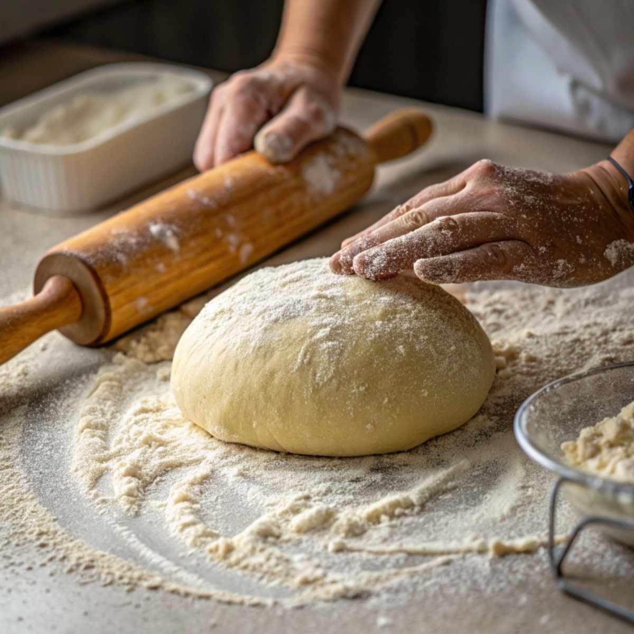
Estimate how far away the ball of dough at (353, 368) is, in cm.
81.8
